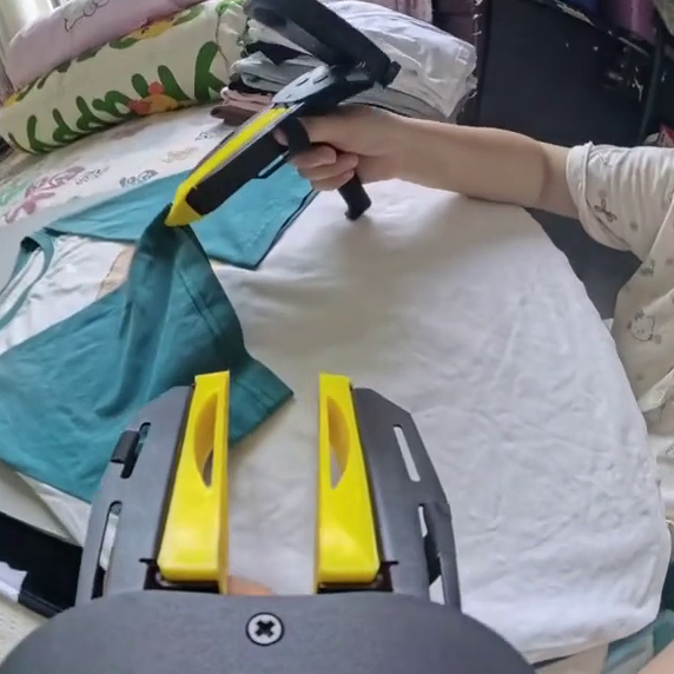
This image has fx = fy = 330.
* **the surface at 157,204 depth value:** 0.60 meters
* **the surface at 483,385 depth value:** 0.37 meters
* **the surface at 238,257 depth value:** 0.47 meters
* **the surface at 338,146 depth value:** 0.39 meters
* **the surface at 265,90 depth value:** 0.88 meters
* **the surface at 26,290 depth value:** 0.47 meters
